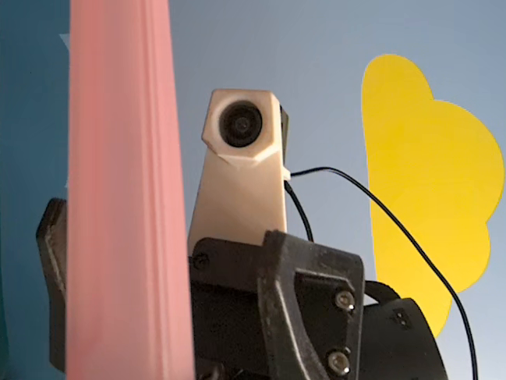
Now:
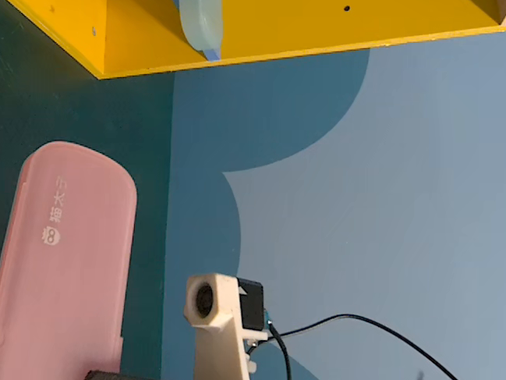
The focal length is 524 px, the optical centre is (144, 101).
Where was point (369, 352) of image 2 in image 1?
hidden
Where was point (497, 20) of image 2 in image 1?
out of view
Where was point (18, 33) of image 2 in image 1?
out of view
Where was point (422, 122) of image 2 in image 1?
out of view
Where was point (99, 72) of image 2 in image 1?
out of view
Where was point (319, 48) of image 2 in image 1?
out of view
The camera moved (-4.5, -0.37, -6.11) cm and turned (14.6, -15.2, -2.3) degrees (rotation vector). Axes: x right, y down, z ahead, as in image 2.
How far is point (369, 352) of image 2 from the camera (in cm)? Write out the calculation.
Match in image 1: hidden, so can't triangulate
Estimated depth ~ 70.0 cm
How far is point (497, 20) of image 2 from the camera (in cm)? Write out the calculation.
Match in image 1: out of view, so can't triangulate
Estimated depth ~ 46.0 cm
